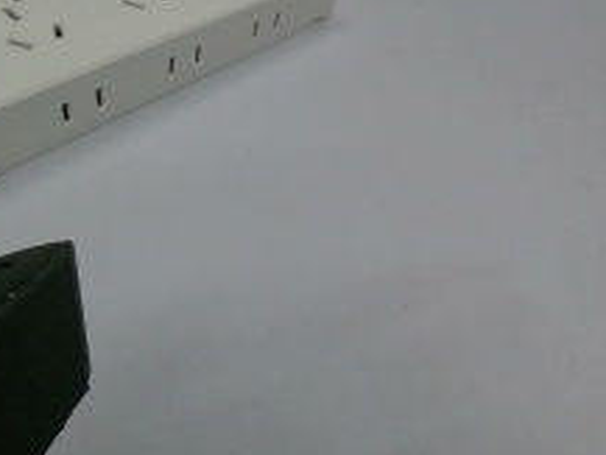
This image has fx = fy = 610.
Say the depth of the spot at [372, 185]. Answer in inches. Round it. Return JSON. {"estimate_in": 9}
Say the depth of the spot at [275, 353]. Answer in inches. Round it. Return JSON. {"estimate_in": 7}
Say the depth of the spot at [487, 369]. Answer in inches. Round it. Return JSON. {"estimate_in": 7}
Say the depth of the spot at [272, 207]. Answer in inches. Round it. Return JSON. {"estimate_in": 8}
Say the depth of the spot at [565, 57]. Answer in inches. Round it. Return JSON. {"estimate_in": 12}
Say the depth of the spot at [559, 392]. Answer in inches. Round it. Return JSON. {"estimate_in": 7}
